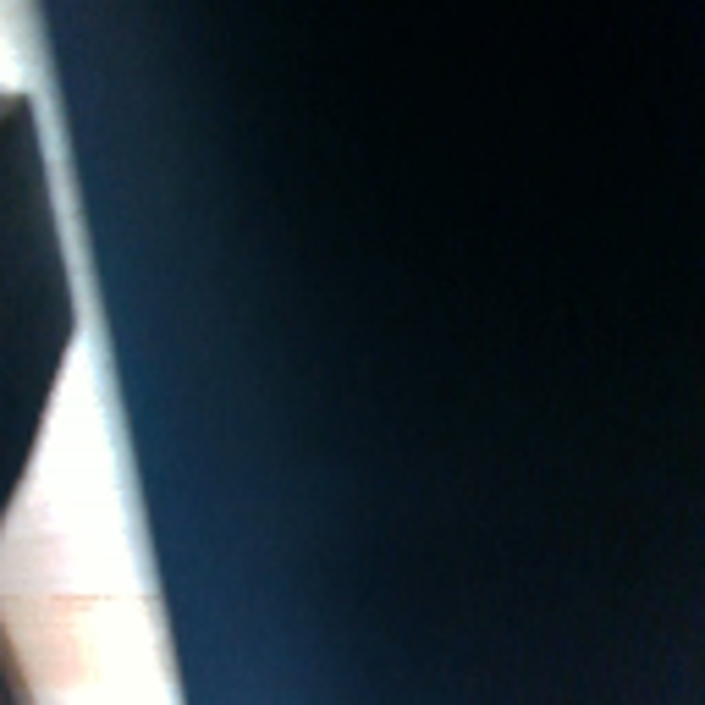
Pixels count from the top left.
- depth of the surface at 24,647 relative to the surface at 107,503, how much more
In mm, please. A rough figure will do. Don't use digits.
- Thirty-one millimetres.
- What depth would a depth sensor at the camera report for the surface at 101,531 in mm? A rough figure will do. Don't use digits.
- Two hundred eight millimetres.
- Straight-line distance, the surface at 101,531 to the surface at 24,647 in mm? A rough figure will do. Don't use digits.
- Fifty-six millimetres.
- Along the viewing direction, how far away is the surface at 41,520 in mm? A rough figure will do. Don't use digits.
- Two hundred seven millimetres.
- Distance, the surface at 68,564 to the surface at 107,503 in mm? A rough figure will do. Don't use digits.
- Twenty-six millimetres.
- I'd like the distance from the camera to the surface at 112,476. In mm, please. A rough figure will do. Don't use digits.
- One hundred ninety-nine millimetres.
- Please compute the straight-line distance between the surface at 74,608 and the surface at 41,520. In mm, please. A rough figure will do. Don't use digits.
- Thirty millimetres.
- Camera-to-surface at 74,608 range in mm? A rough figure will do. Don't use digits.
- Two hundred twenty-four millimetres.
